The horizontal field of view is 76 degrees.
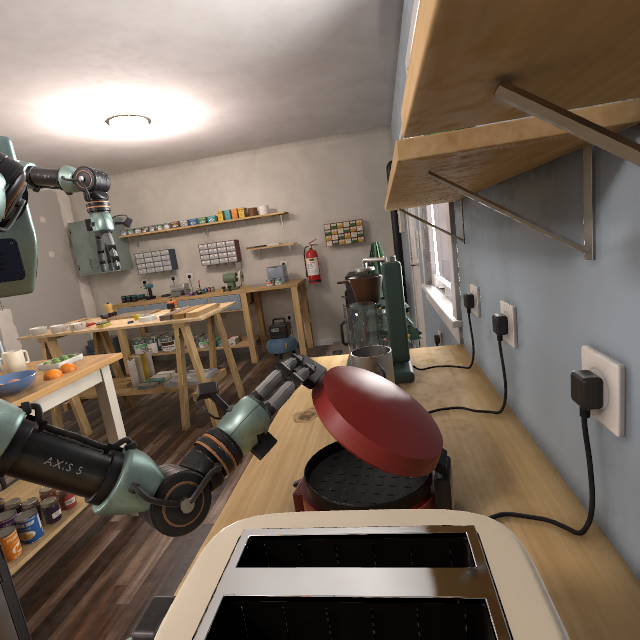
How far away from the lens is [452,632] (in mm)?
255

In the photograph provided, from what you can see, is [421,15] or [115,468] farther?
[115,468]

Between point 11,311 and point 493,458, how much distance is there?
16.336 ft

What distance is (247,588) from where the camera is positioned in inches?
10.91

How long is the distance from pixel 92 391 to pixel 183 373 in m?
0.991

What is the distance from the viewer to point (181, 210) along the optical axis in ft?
16.484

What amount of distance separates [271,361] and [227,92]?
275.3 centimetres

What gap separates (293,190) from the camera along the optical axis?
478.3 cm

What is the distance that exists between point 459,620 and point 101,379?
6.854 ft

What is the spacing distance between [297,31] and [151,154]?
270.5cm

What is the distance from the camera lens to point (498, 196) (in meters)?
0.828

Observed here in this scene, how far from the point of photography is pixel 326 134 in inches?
178.41

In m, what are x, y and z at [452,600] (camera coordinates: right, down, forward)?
(0.081, 0.172, 0.250)

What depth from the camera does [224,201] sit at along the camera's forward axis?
492.6 cm

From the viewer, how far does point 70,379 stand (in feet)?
5.657

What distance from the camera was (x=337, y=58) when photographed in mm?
2661

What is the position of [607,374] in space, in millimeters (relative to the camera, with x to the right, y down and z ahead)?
(323, 61, 459)

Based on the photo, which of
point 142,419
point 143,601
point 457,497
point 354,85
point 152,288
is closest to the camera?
point 457,497

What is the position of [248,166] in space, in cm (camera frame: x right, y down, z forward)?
(-84.2, -180.7, 480.0)

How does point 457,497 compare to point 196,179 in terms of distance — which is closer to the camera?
point 457,497

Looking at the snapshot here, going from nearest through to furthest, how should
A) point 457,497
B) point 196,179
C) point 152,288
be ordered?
point 457,497 < point 196,179 < point 152,288

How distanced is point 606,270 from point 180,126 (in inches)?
151.90
